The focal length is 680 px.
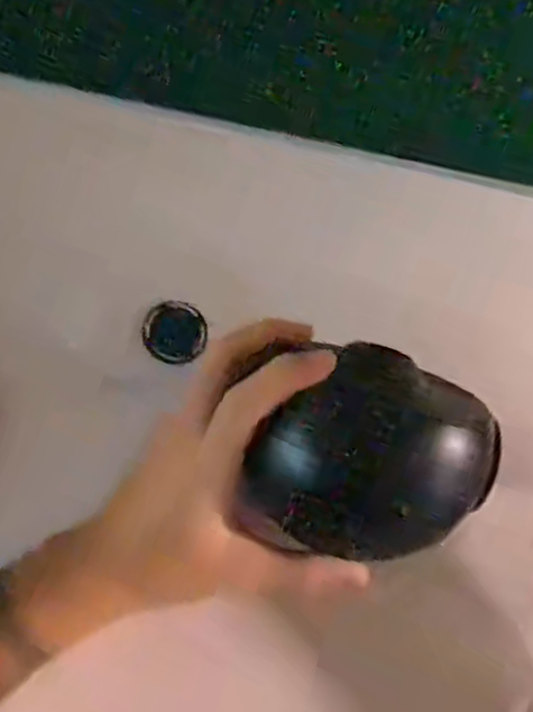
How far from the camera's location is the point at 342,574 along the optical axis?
12.46 inches

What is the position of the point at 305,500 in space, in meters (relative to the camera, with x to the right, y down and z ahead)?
(0.015, 0.063, 0.307)

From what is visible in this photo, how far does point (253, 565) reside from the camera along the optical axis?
1.033 feet

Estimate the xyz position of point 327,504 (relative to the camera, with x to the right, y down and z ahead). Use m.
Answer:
(0.024, 0.065, 0.309)

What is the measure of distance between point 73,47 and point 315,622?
59.5 cm

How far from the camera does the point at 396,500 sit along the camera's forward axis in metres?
0.310

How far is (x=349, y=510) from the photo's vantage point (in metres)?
0.310

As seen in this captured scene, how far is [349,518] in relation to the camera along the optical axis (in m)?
0.310

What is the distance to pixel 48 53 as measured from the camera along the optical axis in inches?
25.77

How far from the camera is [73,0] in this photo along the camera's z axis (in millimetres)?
643

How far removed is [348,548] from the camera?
31.2cm

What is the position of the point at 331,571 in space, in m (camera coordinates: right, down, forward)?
(0.026, 0.096, 0.316)

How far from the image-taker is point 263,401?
284mm
